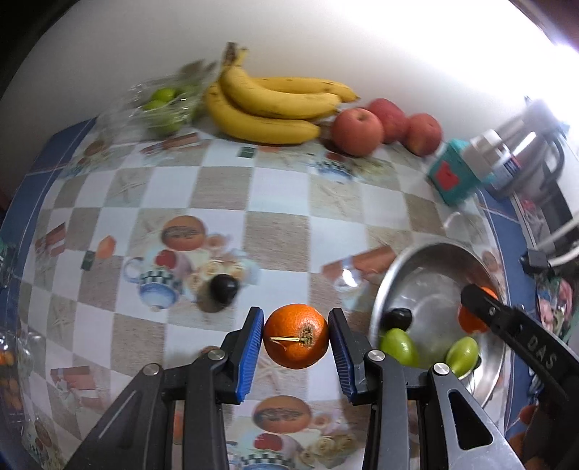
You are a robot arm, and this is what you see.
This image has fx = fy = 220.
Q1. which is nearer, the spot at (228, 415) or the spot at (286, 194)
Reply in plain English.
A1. Between the spot at (286, 194) and the spot at (228, 415), the nearer to the camera turns out to be the spot at (228, 415).

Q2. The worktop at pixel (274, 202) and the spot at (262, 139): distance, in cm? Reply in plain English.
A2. A straight line from the worktop at pixel (274, 202) to the spot at (262, 139) would be 9.8 cm long.

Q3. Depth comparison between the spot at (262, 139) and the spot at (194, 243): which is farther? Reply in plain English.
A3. Between the spot at (262, 139) and the spot at (194, 243), the object deeper in the scene is the spot at (262, 139).

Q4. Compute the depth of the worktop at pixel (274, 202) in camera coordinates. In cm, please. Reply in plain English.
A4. From the viewpoint of this photo, the worktop at pixel (274, 202) is 23.6 cm away.

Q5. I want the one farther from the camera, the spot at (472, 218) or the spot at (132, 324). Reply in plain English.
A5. Between the spot at (472, 218) and the spot at (132, 324), the object deeper in the scene is the spot at (472, 218).

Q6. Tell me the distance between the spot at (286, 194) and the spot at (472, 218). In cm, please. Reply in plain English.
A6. Measured in 3D, the distance from the spot at (286, 194) to the spot at (472, 218) is 32.6 cm.

